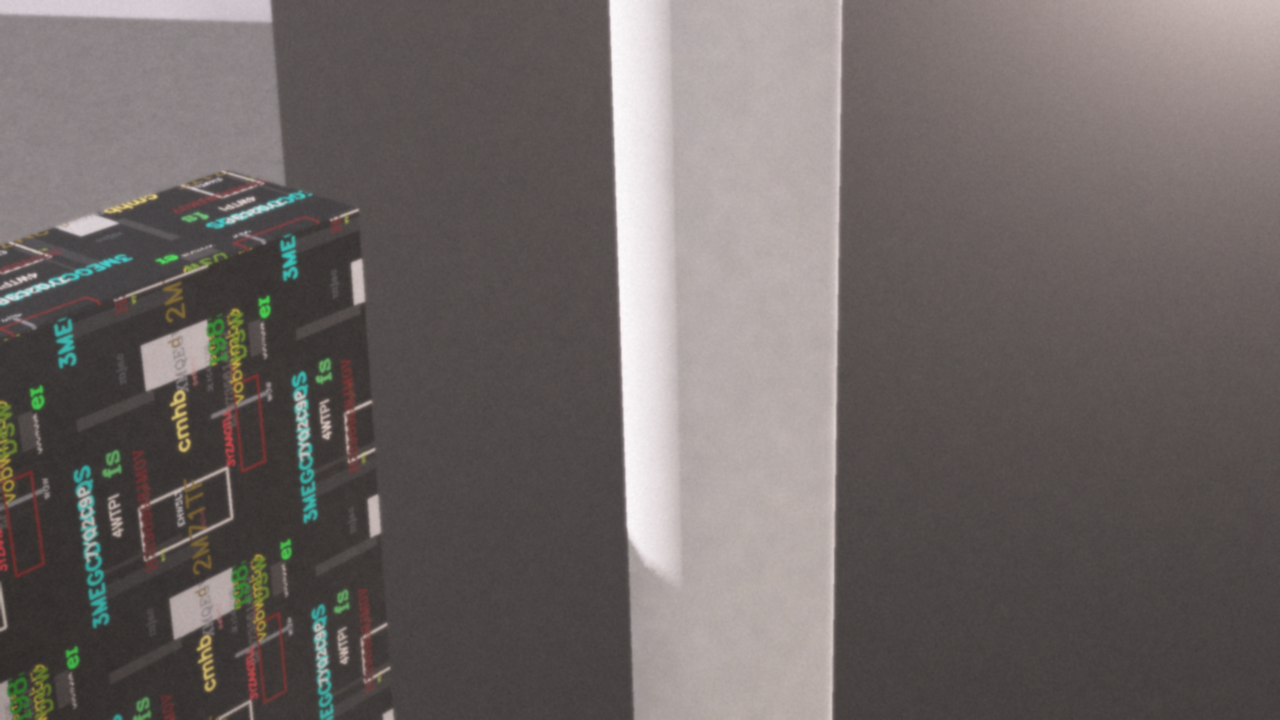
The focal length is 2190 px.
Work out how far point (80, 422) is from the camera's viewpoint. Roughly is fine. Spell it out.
Fifty-six centimetres
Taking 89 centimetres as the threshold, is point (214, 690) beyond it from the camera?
No
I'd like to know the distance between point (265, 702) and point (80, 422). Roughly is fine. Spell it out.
Twelve centimetres
